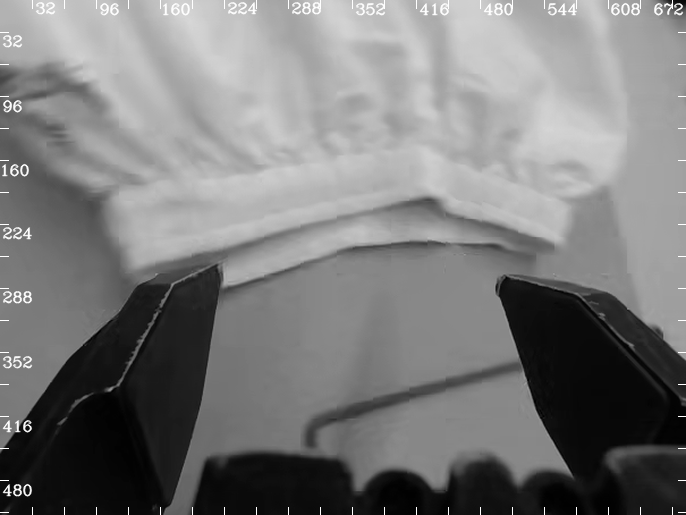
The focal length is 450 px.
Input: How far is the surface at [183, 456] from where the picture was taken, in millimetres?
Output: I'd estimate 73 mm.
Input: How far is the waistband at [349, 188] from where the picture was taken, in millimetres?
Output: Somewhere near 185 mm.
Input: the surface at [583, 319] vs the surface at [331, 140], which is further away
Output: It would be the surface at [331, 140].
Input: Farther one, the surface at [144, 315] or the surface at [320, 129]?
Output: Looks like the surface at [320, 129].
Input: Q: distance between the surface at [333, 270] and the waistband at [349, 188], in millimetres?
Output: About 34 mm.
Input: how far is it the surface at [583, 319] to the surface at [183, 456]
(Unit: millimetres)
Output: They're about 68 mm apart.
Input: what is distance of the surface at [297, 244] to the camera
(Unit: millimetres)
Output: About 172 mm from the camera.
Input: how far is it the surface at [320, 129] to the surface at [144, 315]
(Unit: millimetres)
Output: Around 132 mm, point to point.
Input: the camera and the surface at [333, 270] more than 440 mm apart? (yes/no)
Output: no
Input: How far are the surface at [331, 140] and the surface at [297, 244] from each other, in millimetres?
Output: It's about 46 mm.
